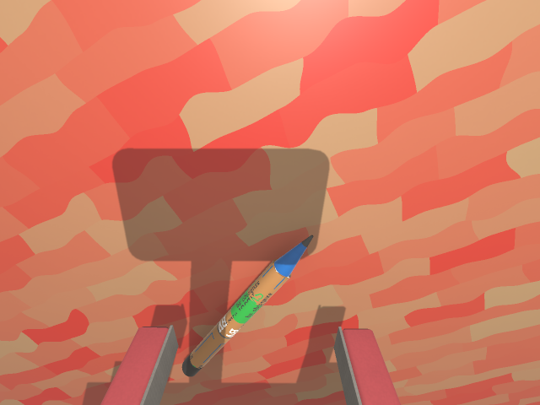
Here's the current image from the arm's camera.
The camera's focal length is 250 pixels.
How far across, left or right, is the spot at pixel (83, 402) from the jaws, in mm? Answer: Left by 130 mm.
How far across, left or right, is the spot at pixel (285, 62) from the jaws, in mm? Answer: Right by 11 mm.
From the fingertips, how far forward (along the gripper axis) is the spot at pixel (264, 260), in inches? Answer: 1.0 in.
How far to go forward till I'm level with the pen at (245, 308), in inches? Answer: 0.6 in.
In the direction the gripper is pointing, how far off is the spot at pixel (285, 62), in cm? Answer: 2.5 cm.
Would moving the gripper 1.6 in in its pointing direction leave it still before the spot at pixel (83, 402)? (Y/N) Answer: N.
